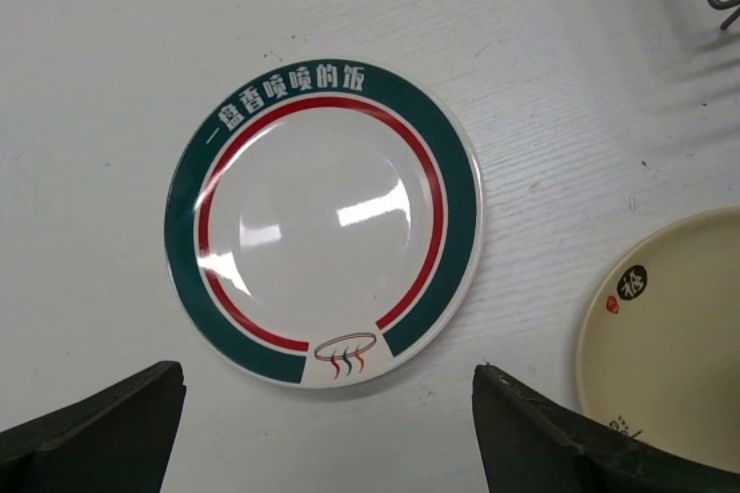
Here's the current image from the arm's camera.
my fingertips and the white green-rimmed plate at [323, 221], less than 0.4 m apart?
1) No
2) Yes
2
lateral delta fingertips to the cream plate at [687, 339]
1) right by 0.17 m
2) left by 0.17 m
1
Report the distance the cream plate at [687, 339] lies ahead of the fingertips along the gripper's heading.
1) 0.21 m
2) 0.10 m
3) 0.15 m
4) 0.07 m
4
